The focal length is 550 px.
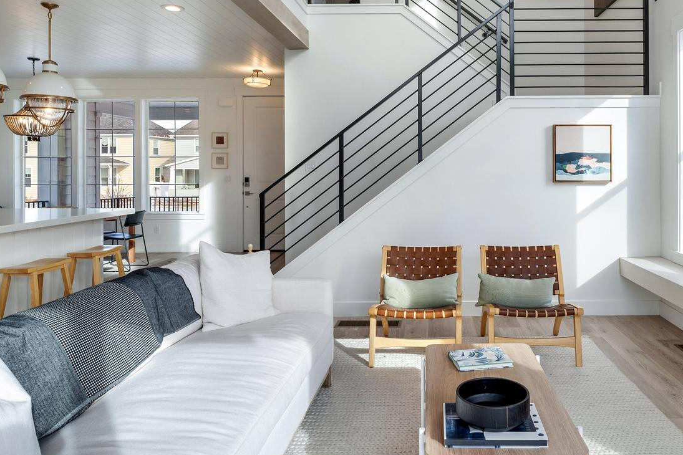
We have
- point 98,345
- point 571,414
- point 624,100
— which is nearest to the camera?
point 98,345

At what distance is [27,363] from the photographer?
201 centimetres

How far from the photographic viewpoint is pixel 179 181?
8.65m

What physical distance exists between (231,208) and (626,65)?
5776 millimetres

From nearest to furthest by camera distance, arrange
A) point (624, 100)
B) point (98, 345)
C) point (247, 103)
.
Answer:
point (98, 345) < point (624, 100) < point (247, 103)

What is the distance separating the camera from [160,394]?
223cm

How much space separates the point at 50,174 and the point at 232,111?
292cm

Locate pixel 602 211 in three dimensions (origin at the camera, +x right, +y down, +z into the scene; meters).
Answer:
(2.31, -0.14, 4.53)

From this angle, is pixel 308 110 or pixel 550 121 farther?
pixel 308 110

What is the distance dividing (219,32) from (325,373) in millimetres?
3625

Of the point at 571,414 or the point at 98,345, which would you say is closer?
the point at 98,345

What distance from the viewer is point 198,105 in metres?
8.41

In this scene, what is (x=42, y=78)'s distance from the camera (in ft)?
15.6

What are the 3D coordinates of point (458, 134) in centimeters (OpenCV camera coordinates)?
(105, -82, 469)

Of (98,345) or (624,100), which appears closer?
(98,345)

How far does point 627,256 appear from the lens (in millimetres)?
4510

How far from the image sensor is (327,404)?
318 centimetres

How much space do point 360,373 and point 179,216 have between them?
563 centimetres

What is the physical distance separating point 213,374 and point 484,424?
1.10m

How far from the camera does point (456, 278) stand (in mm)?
3879

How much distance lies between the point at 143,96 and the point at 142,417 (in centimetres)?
736

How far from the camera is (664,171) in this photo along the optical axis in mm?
4310

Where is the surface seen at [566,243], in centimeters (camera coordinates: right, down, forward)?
(200, 14, 461)
